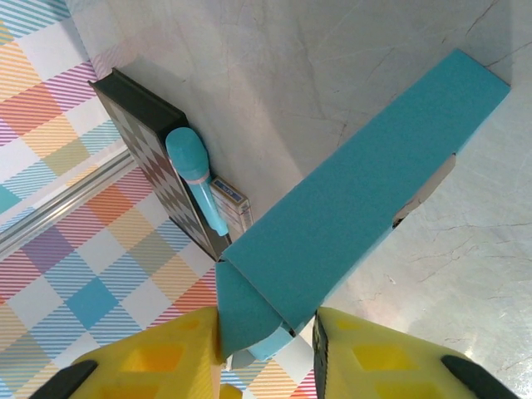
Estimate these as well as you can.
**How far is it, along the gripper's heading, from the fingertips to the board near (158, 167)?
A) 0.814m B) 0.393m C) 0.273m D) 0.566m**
B

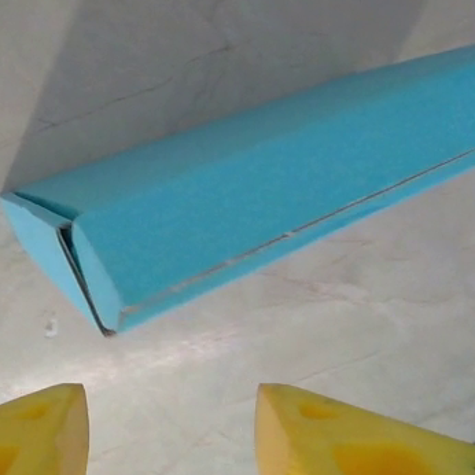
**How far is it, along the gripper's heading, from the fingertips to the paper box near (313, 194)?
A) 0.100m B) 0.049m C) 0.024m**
B

